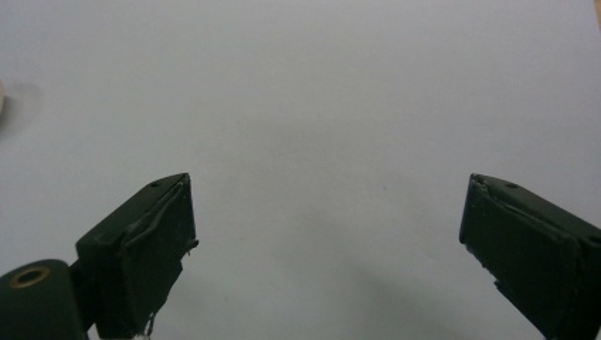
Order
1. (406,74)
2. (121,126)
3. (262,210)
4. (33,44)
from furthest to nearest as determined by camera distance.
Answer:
1. (33,44)
2. (406,74)
3. (121,126)
4. (262,210)

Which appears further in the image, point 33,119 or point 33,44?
point 33,44

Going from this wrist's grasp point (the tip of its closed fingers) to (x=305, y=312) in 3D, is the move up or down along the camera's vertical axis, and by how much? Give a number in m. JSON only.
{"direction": "down", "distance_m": 0.053}

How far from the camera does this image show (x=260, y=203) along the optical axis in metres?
0.16

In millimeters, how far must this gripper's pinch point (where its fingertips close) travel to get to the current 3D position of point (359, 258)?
48

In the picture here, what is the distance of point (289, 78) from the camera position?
0.21 m

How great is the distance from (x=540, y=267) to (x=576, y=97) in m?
0.19

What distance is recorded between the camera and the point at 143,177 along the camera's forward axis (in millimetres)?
165

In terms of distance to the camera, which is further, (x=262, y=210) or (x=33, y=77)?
(x=33, y=77)

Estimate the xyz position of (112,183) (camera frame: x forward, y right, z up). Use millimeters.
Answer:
(163, -100, -7)

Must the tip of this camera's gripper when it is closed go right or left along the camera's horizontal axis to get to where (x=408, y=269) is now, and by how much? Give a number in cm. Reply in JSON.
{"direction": "right", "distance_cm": 4.0}

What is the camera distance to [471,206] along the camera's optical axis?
0.292 ft

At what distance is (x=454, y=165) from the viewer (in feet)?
0.55

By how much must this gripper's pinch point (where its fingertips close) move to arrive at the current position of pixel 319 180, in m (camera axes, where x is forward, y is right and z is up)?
(0.050, 0.002, 0.001)

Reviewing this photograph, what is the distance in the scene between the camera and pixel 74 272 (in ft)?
0.20

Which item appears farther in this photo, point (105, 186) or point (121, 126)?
point (121, 126)

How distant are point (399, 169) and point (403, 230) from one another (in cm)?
3.5

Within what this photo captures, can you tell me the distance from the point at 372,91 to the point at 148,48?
0.548ft

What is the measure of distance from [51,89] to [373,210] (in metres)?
0.22

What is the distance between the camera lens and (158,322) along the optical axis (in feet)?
0.41

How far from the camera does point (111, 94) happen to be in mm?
202

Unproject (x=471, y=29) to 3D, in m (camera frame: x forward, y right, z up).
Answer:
(0.235, 0.132, 0.108)

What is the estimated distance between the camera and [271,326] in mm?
126

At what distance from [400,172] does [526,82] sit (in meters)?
0.12

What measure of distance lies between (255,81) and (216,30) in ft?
0.23

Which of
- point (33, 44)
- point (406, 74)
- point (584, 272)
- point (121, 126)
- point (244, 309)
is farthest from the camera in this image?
point (33, 44)

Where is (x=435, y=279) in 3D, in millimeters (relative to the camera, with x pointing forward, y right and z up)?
(135, 60, -49)
